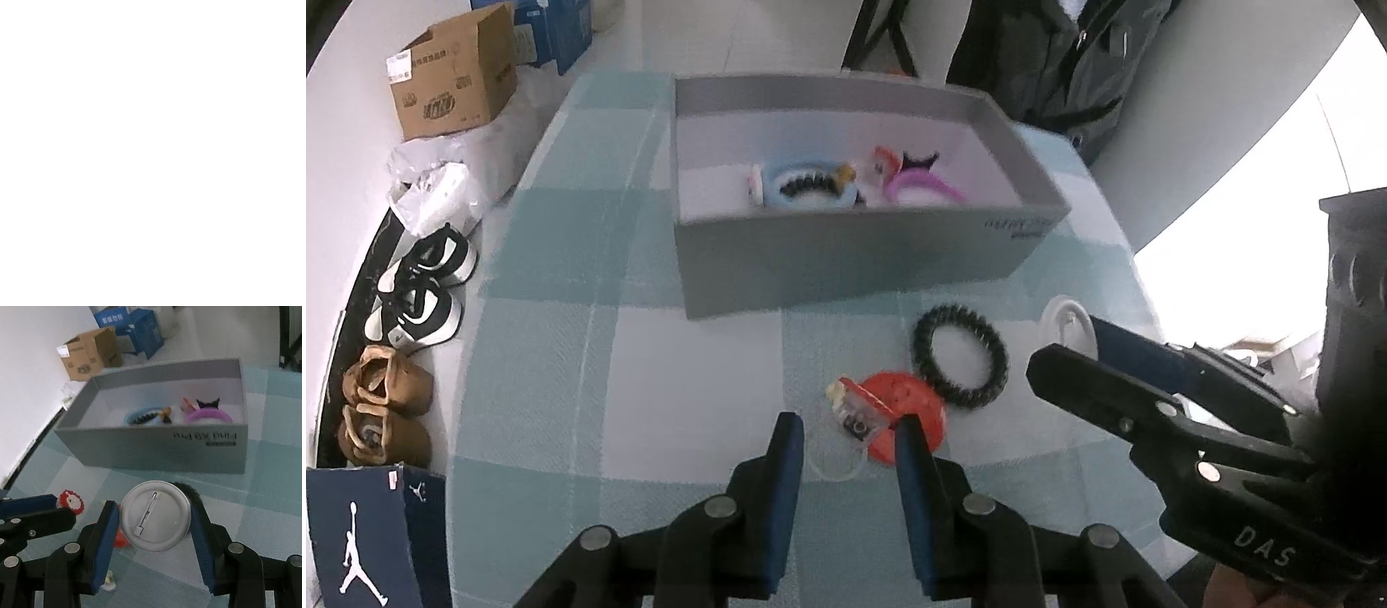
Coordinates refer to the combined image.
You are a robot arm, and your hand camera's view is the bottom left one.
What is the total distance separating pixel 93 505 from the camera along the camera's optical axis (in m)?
0.207

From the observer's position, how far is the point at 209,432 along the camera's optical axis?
146mm

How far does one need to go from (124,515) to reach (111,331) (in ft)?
3.314

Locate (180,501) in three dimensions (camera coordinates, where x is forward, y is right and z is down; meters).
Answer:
(0.114, 0.016, 0.025)

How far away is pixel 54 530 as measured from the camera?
0.441 feet

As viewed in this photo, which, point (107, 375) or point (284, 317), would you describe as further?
point (284, 317)

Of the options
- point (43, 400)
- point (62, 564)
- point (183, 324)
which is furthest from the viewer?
point (183, 324)

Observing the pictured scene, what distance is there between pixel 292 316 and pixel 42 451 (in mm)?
1094

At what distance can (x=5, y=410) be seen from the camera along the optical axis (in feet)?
2.698

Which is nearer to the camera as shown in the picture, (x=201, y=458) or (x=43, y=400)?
(x=201, y=458)

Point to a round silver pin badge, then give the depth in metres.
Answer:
(156, 521), 0.115 metres

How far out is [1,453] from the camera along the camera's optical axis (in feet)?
2.785

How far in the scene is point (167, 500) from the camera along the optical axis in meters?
0.117

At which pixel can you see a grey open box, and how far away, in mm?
(159, 447), 177 mm

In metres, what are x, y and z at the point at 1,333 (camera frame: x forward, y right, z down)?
(0.673, -0.698, -0.565)

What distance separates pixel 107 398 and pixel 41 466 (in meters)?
0.133

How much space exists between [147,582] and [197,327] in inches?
65.22

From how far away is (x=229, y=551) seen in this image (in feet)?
0.240

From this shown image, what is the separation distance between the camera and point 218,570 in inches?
2.64
